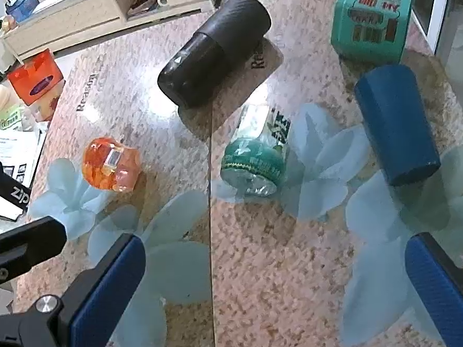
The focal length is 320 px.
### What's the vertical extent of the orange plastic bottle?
The orange plastic bottle stands 6 cm high.

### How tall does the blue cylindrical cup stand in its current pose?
In this pose, the height of the blue cylindrical cup is 7 cm.

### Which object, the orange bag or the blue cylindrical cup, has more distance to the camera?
Of the orange bag and the blue cylindrical cup, the camera is farther from the orange bag.

